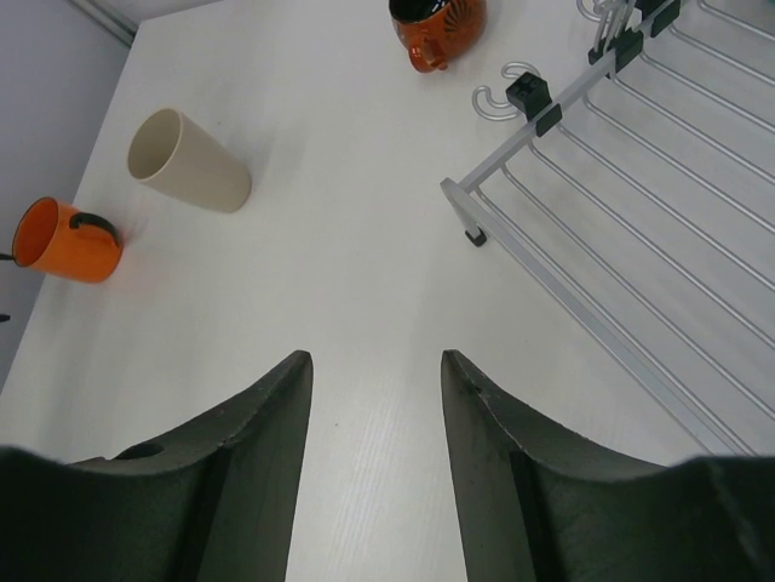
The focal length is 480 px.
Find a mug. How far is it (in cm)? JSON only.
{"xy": [437, 29], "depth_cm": 39.4}
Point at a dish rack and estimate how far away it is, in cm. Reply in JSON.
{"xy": [636, 209], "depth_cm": 32.8}
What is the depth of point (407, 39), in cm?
40.7
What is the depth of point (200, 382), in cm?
47.9
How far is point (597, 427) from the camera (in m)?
0.304
